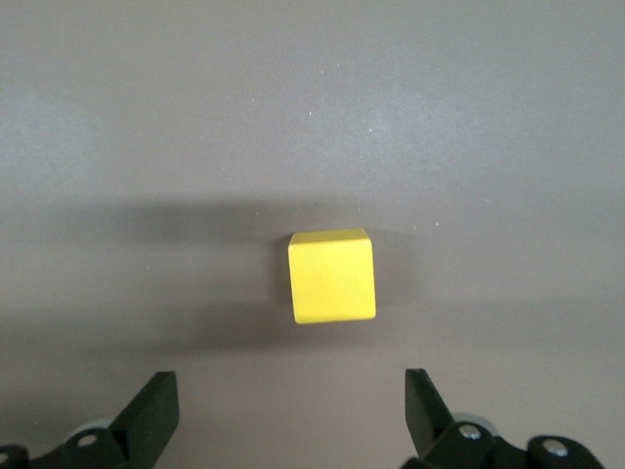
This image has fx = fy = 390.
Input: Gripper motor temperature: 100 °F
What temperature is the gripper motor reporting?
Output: 100 °F
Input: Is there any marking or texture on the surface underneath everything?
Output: Small scattered white specks
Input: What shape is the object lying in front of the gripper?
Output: It is shaped like a cube with slightly rounded edges.
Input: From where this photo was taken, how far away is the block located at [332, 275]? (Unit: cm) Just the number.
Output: 22.6
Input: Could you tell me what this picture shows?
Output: A yellow block sits on a plain grey surface, with two black gripper fingers reaching in from the bottom edge.
